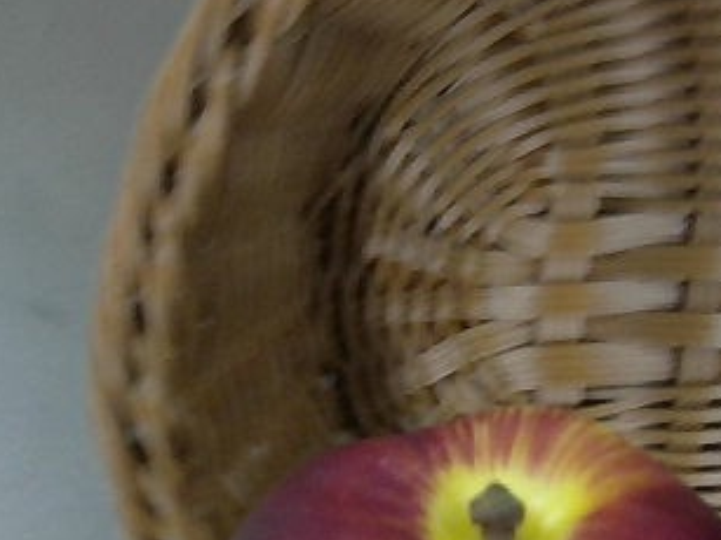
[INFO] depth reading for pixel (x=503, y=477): 0.14 meters
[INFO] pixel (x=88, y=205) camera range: 0.27 meters
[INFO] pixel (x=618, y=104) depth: 0.25 meters
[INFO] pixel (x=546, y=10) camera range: 0.25 meters
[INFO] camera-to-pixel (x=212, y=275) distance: 0.22 meters
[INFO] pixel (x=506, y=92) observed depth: 0.25 meters
